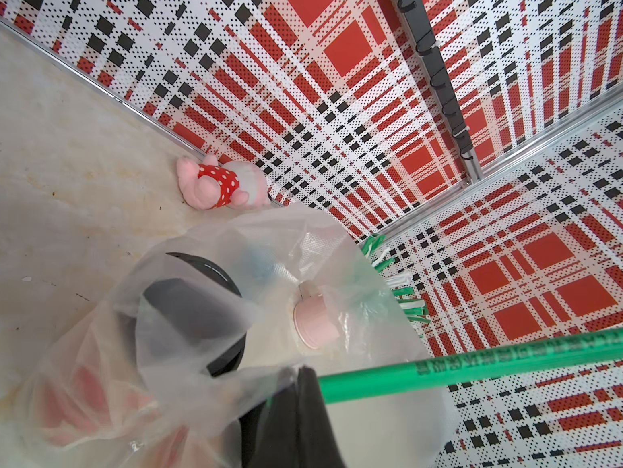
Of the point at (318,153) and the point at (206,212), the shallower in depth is the point at (206,212).
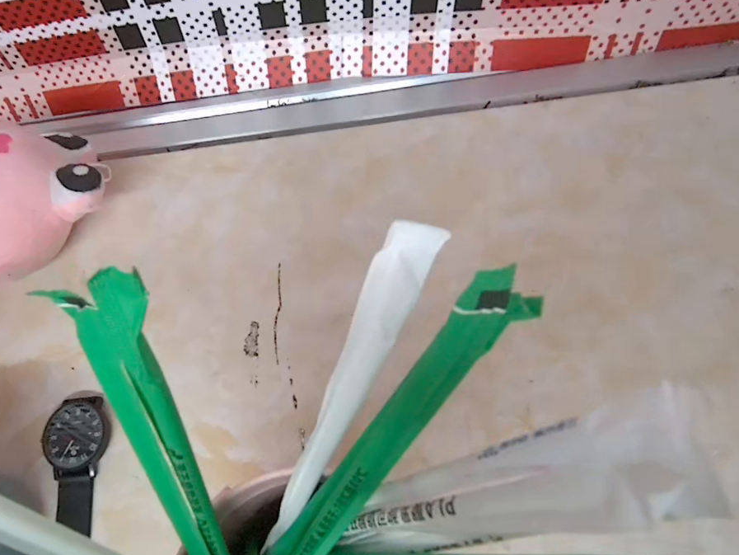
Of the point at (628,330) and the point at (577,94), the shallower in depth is the point at (628,330).
